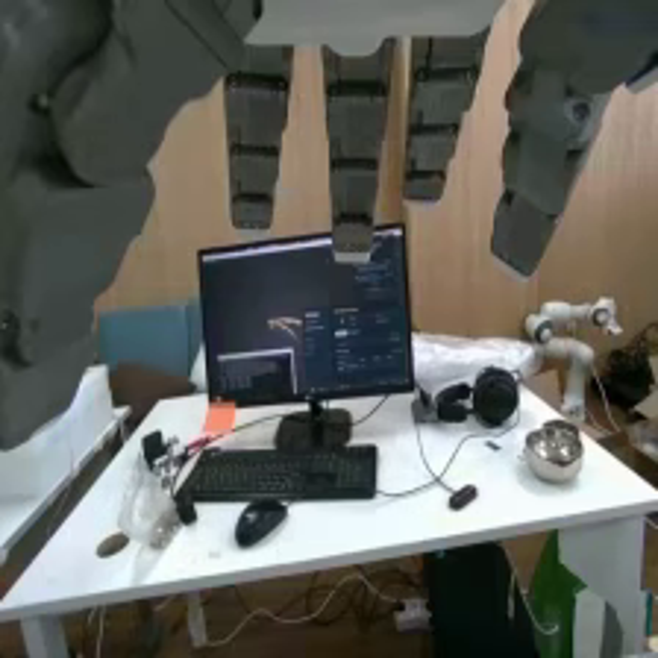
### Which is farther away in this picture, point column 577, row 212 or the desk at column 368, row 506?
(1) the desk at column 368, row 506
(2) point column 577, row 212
2

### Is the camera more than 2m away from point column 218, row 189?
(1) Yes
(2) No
1

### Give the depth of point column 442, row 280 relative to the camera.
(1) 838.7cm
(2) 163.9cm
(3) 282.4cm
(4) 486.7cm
3

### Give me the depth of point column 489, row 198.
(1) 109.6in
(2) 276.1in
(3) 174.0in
1

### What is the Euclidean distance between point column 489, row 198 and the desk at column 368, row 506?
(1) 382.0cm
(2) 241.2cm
2

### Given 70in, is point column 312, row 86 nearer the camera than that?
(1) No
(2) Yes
1

